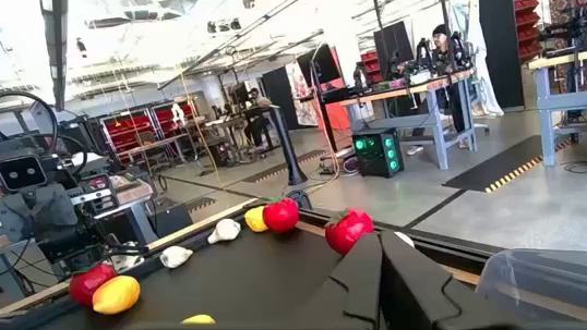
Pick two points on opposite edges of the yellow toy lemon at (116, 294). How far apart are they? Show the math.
Real size ≈ 5.6 cm
Edges: (116, 277), (116, 313)
Size in the image = 313 - 277 = 36 px
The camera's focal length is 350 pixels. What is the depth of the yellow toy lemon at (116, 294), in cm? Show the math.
Distance from the camera = focal length * real size / size in the image = 350 * 5.6 / 36 = 54.4 cm
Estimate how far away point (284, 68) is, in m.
5.223
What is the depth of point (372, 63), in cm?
414.8
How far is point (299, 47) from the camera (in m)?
5.401
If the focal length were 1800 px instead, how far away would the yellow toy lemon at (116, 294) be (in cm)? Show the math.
Distance from the camera = focal length * real size / size in the image = 1800 * 5.6 / 36 = 280.0 cm
